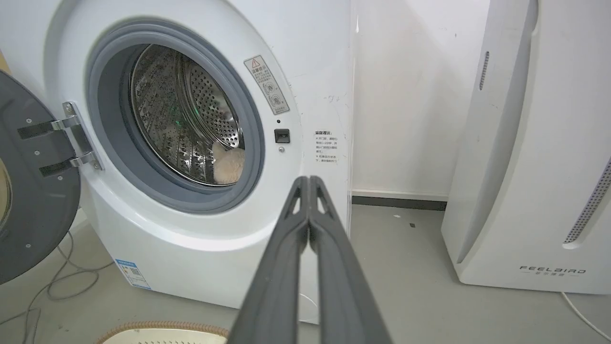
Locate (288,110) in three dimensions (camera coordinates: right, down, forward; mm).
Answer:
(-22, -84, 335)

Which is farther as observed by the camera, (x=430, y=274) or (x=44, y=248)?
(x=430, y=274)

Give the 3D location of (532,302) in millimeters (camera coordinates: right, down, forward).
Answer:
(581, 340, 567)

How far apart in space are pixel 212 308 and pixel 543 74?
2.818 ft

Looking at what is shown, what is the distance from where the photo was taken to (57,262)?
801mm

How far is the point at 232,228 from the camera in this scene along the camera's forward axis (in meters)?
0.475

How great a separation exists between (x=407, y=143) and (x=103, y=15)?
833 mm

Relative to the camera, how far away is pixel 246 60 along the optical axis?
0.315 m

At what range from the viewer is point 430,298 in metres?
0.611

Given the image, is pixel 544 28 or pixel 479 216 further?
pixel 479 216

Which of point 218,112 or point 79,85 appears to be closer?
point 79,85

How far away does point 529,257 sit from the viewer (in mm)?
524

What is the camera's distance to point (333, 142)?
32.2cm

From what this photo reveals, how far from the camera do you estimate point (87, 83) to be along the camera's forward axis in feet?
1.292

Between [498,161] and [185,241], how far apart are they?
0.687 meters

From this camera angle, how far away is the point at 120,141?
46.7 centimetres

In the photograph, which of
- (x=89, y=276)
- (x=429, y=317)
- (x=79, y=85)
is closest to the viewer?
(x=79, y=85)

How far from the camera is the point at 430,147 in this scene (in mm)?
808

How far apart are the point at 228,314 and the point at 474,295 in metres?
0.647

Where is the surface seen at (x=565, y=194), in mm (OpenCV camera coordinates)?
(504, 48, 430)

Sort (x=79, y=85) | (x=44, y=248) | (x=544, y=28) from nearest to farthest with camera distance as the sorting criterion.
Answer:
(x=544, y=28) < (x=79, y=85) < (x=44, y=248)

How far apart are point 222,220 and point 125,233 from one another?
0.865 feet

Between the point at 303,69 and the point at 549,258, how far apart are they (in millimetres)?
692
